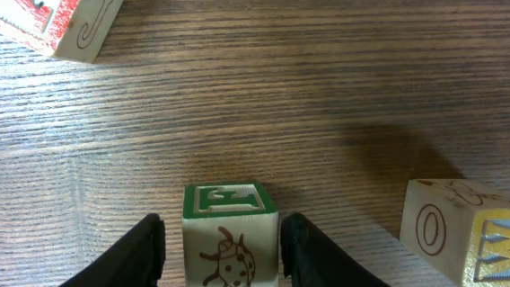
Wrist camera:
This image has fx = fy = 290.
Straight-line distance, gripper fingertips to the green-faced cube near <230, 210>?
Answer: 1.0 cm.
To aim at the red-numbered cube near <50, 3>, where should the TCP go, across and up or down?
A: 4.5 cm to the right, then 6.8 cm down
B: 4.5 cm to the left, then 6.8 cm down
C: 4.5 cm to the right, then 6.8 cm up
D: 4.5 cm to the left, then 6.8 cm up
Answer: D
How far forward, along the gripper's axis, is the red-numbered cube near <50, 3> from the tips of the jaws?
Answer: 1.0 cm.
